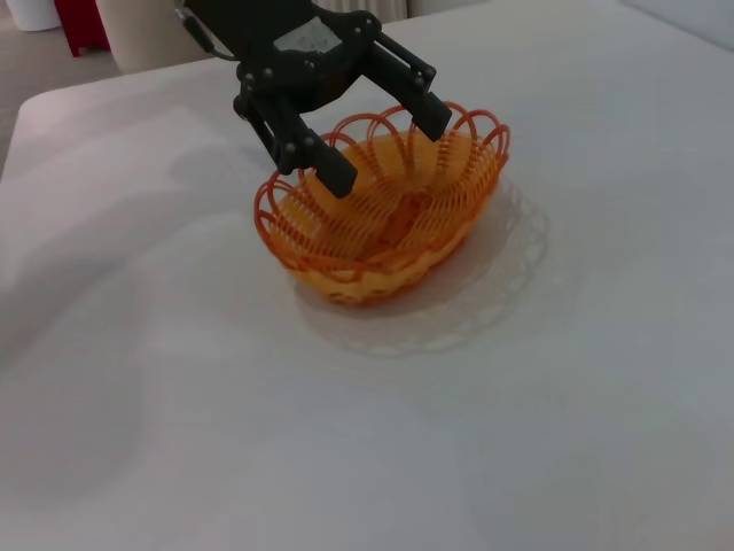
1. point (531, 94) or point (624, 160) nearer to camera
Point (624, 160).
2. Depth check: which is nearer the camera, point (272, 310) or point (625, 122)?
Point (272, 310).
3. Between point (623, 506) and point (236, 231), which is further from where the shot was taken?
Point (236, 231).
